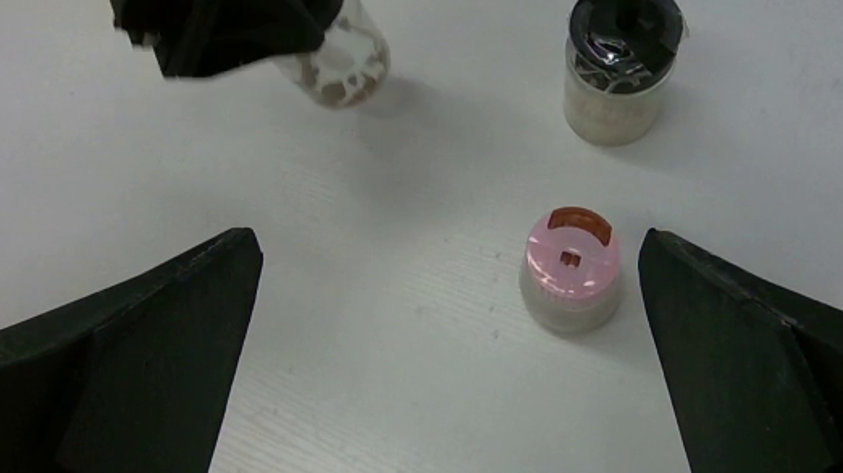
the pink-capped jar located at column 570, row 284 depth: 30.7 cm
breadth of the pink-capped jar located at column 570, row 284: 4.7 cm
